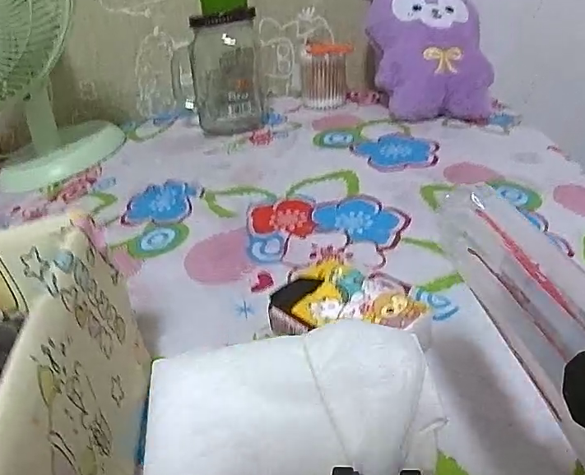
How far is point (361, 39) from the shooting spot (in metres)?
0.65

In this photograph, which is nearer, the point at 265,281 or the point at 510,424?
the point at 510,424

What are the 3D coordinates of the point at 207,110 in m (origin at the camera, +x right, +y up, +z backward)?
(-0.096, 0.144, -0.549)

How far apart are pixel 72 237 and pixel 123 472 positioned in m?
0.10

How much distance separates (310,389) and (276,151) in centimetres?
39.1

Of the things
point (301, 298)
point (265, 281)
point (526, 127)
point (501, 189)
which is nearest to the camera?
point (301, 298)

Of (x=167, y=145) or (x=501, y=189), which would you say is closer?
(x=501, y=189)

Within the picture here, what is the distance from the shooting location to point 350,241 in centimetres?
34.4

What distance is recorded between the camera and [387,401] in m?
0.13

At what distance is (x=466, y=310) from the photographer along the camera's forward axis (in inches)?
10.70

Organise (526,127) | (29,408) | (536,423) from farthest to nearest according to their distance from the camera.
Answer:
(526,127)
(536,423)
(29,408)

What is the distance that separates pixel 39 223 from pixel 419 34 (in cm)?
46.5

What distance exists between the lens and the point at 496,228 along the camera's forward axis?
0.490 ft

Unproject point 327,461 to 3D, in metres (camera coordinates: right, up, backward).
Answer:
(0.008, -0.057, -0.120)

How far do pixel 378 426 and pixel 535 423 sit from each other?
0.12 m

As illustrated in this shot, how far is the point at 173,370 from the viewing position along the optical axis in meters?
0.16

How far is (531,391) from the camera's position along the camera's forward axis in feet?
0.71

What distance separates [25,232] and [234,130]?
14.52 inches

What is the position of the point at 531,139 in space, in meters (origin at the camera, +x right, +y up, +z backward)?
(0.248, 0.116, -0.496)

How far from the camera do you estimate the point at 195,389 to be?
0.15 m

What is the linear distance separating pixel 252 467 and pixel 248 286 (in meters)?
0.19

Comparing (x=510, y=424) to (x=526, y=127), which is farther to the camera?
(x=526, y=127)

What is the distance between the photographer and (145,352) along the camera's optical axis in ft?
0.78
